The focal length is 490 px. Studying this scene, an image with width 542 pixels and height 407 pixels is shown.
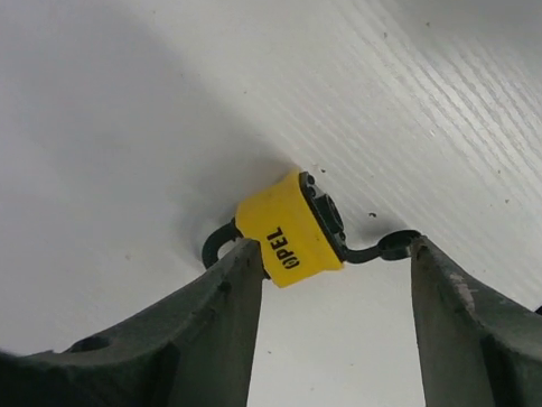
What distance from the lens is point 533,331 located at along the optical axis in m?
0.075

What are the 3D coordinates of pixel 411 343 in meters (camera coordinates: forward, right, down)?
(0.266, 0.079, 0.079)

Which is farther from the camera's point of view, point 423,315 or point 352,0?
point 352,0

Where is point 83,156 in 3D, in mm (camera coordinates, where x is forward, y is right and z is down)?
(236, -85, -22)

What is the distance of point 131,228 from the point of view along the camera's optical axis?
0.247 metres

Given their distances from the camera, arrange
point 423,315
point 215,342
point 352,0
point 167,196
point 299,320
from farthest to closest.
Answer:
point 299,320 → point 167,196 → point 352,0 → point 423,315 → point 215,342

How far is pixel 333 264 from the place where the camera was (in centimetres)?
22.1

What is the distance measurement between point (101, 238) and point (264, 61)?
116 millimetres

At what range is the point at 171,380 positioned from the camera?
73 millimetres

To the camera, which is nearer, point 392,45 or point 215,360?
point 215,360

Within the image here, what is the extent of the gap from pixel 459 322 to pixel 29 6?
216 mm

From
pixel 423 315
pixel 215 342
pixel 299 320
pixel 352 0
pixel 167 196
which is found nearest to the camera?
pixel 215 342

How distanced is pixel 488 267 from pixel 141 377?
231 millimetres

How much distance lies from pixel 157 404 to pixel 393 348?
0.731 ft

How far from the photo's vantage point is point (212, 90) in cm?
22.5

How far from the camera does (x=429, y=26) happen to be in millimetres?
212

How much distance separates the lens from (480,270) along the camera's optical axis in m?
0.251

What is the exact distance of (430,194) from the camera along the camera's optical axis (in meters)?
0.238

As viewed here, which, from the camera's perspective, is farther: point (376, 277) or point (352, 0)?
point (376, 277)

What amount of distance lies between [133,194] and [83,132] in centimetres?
3.5

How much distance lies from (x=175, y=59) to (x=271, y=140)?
5.6 centimetres

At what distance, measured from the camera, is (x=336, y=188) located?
0.238m

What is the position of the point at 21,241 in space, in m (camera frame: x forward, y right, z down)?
(0.250, -0.117, 0.018)
